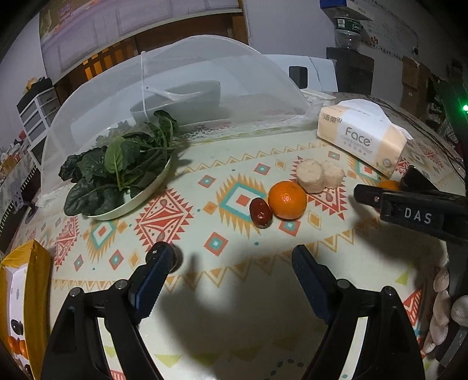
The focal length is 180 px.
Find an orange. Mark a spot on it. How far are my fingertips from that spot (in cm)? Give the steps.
Where the fingertips would meet: at (232, 244), depth ~ 13.1 cm
Orange: at (286, 197), depth ~ 15.0 cm
Forward = object depth - fingertip depth = 15.0 - 13.1 = 1.9 cm
Right of the fingertips ~ 4.7 cm
Down from the fingertips ~ -3.6 cm
Distance = sqrt(forward**2 + right**2 + down**2) = sqrt(1.9**2 + 4.7**2 + (-3.6)**2) = 6.2 cm
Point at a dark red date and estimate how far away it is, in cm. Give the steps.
Pixel: (260, 212)
Edge pixels: (255, 198), (266, 227)
Size in pixels = sqrt((266 - 255)**2 + (227 - 198)**2) = 31 px
True size ~ 2.9 cm
Depth = focal length * true size / size in pixels = 180 * 2.9 / 31 = 16.8 cm
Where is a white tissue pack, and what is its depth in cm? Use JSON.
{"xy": [356, 126], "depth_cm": 18.8}
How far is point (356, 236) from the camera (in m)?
0.142
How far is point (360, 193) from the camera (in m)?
0.141
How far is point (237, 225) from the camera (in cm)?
17.3
